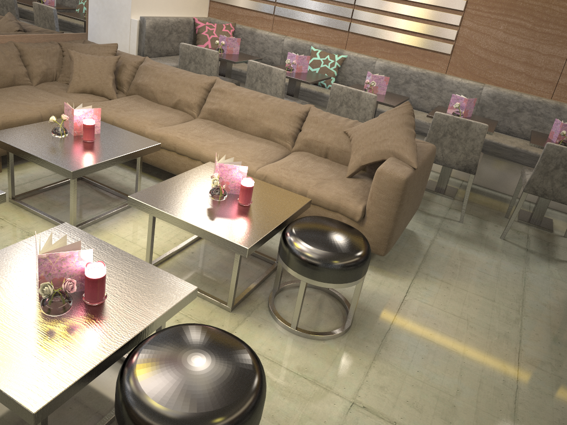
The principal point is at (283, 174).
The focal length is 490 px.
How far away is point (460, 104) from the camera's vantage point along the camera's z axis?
3.93m

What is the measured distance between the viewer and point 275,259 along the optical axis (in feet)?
8.89

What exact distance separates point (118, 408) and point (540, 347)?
6.80 ft

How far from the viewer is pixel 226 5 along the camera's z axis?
571 cm

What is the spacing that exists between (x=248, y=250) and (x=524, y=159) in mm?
3099

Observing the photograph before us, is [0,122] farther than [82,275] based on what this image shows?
Yes

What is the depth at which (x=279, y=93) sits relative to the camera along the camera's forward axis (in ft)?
13.3

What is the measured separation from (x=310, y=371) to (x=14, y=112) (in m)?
2.41

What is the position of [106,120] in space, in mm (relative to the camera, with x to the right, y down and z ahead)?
(-1219, -370, 3373)

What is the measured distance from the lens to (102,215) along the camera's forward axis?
111 inches

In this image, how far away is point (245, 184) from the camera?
2340 millimetres

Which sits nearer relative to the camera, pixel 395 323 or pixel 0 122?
pixel 395 323

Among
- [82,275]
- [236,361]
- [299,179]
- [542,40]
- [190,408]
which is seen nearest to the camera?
[190,408]

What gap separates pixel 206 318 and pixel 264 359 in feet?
1.11

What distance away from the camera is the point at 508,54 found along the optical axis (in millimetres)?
4530

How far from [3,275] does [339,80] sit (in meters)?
4.07

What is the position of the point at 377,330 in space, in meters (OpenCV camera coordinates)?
(0.45, 0.75, 2.34)

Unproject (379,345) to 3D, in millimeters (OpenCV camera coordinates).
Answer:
(439, 784, 2236)

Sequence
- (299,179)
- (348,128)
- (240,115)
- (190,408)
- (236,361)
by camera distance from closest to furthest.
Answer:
(190,408) → (236,361) → (299,179) → (348,128) → (240,115)

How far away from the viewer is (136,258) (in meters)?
1.82

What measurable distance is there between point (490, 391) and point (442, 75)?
10.7 ft

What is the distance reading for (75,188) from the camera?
255 cm

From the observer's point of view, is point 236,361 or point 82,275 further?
point 82,275
